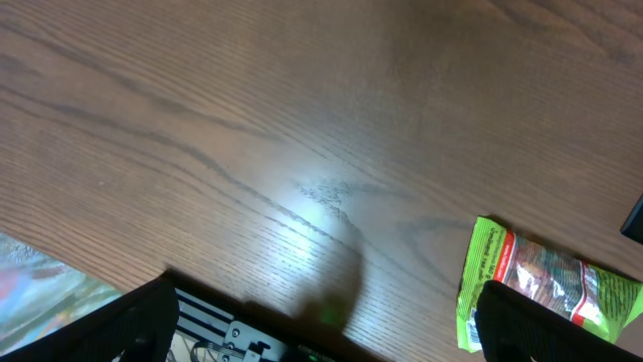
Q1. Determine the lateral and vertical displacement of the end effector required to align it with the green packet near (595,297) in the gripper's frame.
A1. right 24.5 centimetres; down 14.9 centimetres

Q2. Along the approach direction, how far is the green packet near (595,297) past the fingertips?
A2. approx. 14.5 centimetres

